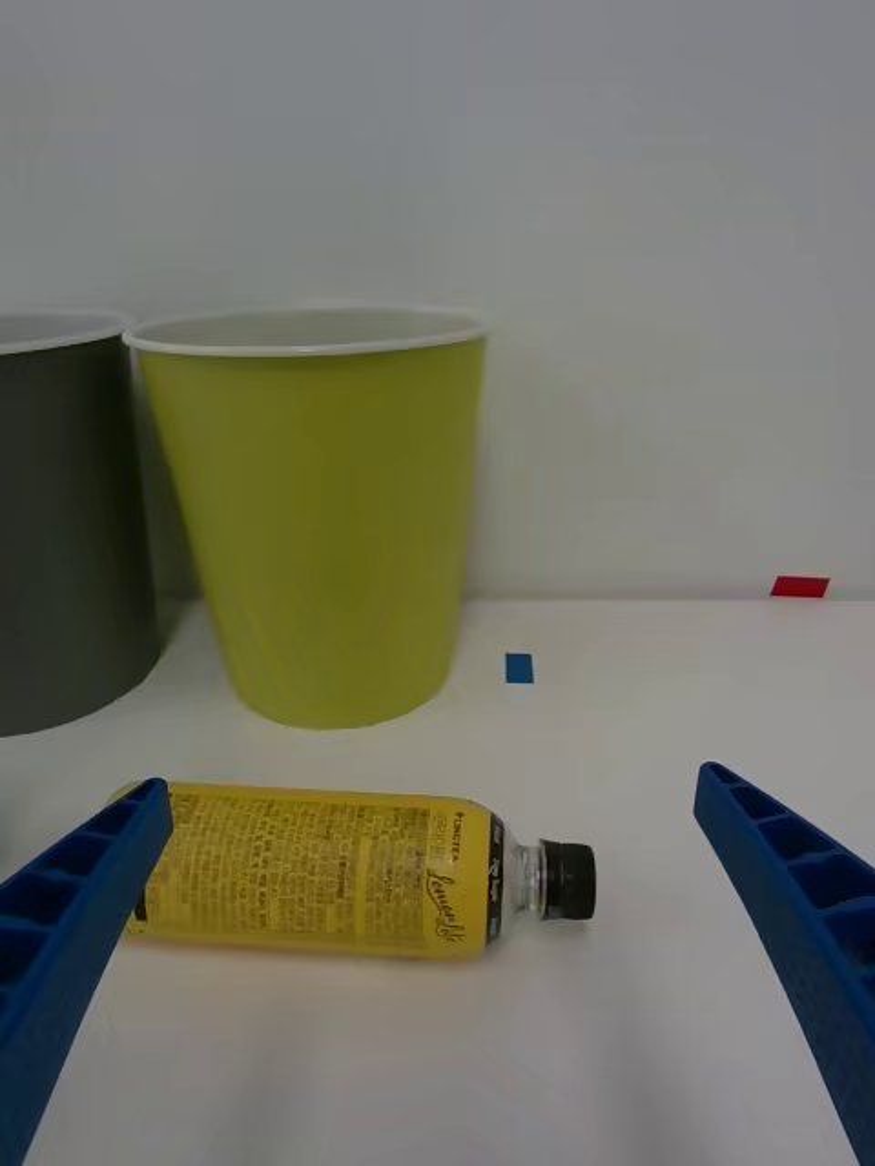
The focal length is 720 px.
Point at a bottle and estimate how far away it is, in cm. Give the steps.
Position in the image: (310, 895)
Edges: (359, 958), (368, 794)
Size in pixels = √((368 - 359)² + (958 - 794)²) = 164 px
Real size ≈ 6.4 cm
Depth = focal length · real size / size in pixels = 720 · 6.4 / 164 = 28.1 cm
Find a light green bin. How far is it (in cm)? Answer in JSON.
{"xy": [318, 509], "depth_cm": 36.8}
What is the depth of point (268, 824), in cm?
28.7
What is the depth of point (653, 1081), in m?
0.26
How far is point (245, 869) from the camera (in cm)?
27.8
